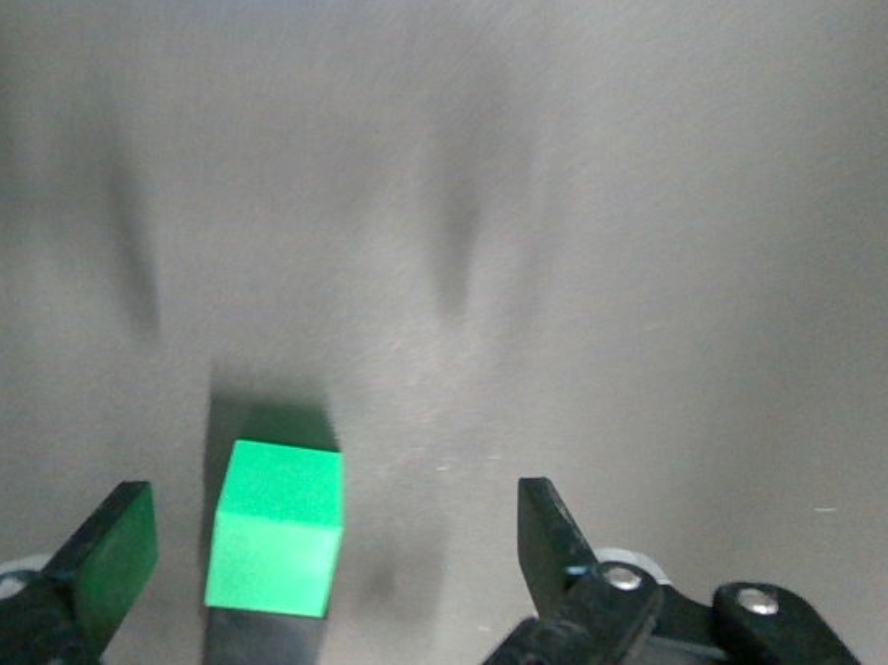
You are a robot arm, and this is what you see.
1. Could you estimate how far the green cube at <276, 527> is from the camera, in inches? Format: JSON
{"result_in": 6.6}
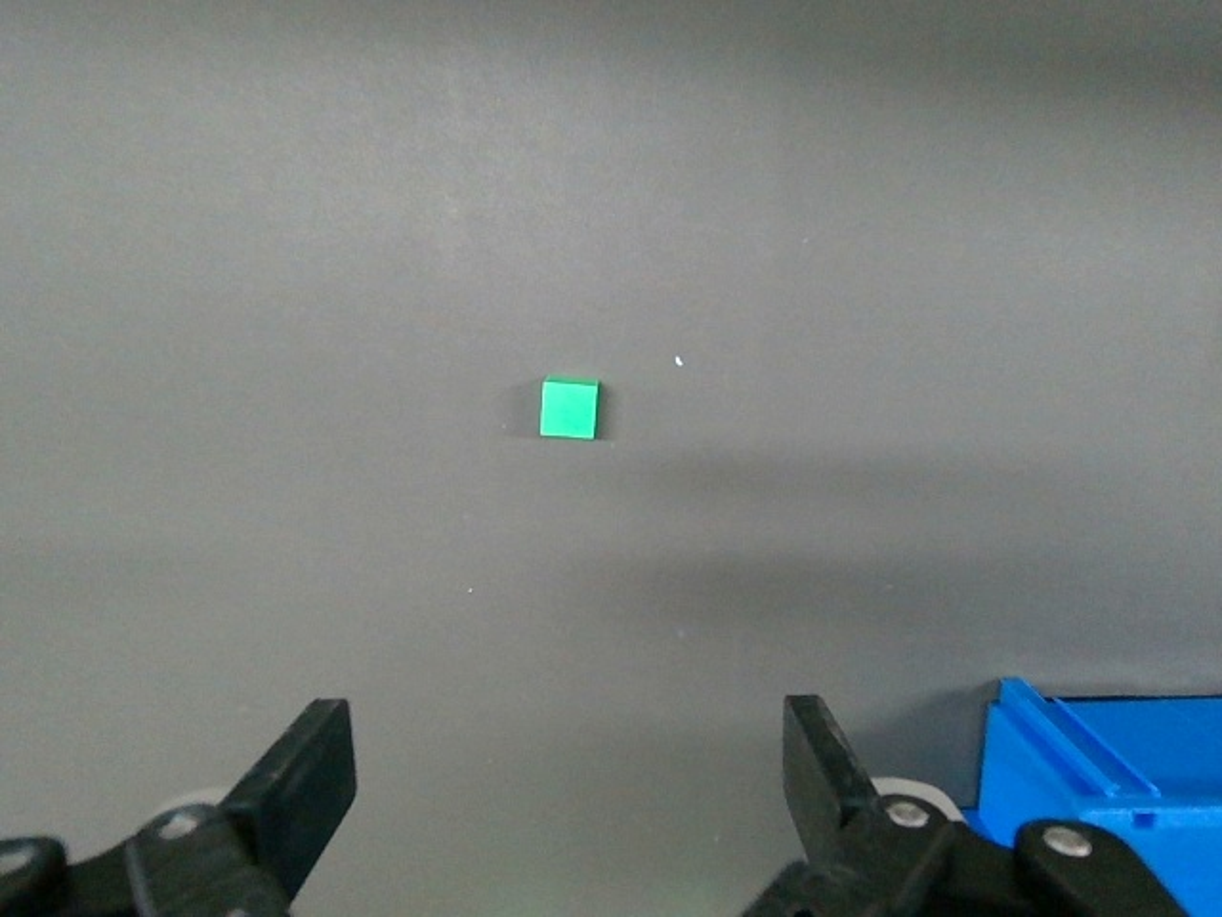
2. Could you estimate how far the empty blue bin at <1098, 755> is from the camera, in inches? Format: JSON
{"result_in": 18.7}
